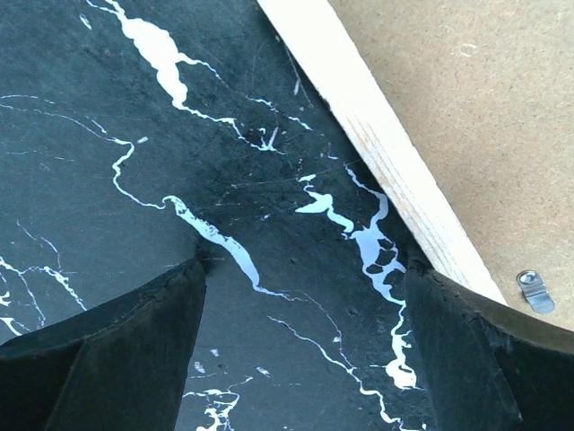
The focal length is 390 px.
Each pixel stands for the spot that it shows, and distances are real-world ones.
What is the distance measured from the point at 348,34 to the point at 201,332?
0.127 m

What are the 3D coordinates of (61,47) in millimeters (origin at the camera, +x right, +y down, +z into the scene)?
(-67, -50, 120)

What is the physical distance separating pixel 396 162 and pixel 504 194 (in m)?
0.044

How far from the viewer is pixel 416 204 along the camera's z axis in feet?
0.440

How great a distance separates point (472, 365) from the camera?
8.5 centimetres

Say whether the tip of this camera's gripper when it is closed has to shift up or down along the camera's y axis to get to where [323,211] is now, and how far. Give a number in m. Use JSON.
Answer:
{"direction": "up", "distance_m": 0.021}

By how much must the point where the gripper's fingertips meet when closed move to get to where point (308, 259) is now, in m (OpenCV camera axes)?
(0.002, -0.002, 0.001)

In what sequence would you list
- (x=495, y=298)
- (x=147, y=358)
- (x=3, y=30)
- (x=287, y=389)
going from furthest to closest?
(x=287, y=389) → (x=495, y=298) → (x=3, y=30) → (x=147, y=358)

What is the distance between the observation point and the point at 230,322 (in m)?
0.163

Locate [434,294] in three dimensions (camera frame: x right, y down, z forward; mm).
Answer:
(44, 23, 112)

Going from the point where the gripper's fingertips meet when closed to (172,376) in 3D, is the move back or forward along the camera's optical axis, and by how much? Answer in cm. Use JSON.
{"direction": "back", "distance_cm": 3.4}

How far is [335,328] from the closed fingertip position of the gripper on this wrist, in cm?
3.5

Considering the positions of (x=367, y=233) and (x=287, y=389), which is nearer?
(x=367, y=233)

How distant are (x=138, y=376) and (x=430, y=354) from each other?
0.082 m

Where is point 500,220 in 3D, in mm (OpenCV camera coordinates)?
(80, 2, 140)

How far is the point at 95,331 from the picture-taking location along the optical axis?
0.081m

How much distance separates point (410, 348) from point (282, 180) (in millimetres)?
97

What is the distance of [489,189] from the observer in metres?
0.136

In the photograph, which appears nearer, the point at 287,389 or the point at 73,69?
the point at 73,69

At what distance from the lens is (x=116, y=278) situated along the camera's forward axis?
154 millimetres

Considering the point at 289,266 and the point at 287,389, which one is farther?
the point at 287,389

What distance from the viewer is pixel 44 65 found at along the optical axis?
12.2 centimetres

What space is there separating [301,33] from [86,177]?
0.284 feet

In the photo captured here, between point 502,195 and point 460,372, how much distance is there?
0.239ft

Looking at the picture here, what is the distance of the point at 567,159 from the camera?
0.129 metres

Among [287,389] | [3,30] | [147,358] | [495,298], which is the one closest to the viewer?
[147,358]

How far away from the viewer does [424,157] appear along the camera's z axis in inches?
5.22
